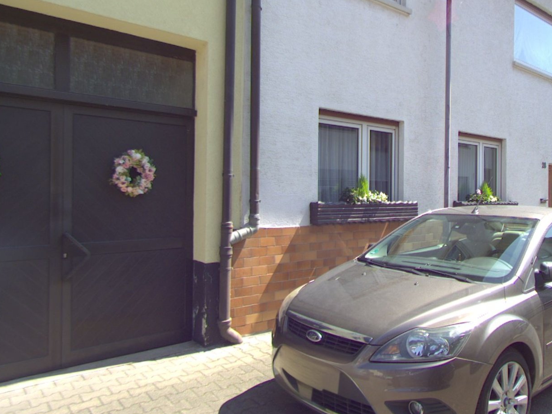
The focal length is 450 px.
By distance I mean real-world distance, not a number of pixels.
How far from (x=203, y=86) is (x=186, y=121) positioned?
1.29 ft

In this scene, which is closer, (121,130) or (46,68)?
(46,68)

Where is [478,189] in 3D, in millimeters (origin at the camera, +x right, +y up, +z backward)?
(3452, 289, -7271)

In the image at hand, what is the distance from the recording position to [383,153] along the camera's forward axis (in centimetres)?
662

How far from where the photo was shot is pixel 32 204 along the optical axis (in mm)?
4035

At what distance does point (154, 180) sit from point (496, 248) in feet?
12.7

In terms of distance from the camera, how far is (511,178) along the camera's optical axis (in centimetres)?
793

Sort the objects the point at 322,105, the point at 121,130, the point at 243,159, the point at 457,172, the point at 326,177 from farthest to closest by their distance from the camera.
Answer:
1. the point at 457,172
2. the point at 326,177
3. the point at 322,105
4. the point at 243,159
5. the point at 121,130

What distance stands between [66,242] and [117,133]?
1.06m

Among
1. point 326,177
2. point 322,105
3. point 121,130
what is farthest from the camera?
point 326,177

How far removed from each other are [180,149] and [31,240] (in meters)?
1.52

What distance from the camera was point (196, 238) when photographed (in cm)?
485

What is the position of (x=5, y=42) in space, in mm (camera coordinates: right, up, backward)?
(-2272, 1352, -4075)

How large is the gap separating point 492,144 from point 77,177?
22.4 ft

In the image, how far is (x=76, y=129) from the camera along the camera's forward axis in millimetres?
4230

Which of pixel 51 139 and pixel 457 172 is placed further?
pixel 457 172

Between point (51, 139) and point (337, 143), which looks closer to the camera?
point (51, 139)

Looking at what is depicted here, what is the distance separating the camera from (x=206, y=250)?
4.65m

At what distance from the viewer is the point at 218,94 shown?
468 centimetres

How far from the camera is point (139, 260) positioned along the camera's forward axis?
14.9 ft

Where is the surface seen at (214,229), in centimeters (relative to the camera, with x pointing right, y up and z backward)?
(-61, -22, -471)

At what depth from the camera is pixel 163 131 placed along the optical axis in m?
4.66

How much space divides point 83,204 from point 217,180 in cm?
123
